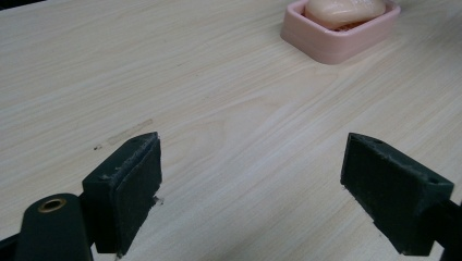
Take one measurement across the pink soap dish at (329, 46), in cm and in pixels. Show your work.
True span ~ 12.8 cm
Opposite edges: (281, 32), (389, 32)
Apparent span = 389 - 281 = 108 px
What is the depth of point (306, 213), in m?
0.161
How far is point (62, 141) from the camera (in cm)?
19.4
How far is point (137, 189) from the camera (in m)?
0.077
